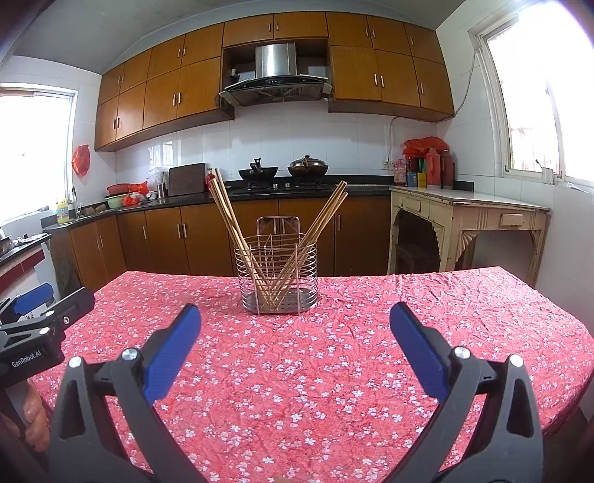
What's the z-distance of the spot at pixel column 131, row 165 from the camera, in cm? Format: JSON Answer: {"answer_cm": 200}
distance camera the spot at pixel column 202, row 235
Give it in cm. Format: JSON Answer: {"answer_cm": 159}
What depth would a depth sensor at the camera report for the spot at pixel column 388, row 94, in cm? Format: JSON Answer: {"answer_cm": 141}
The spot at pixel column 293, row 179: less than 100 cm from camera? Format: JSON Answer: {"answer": false}
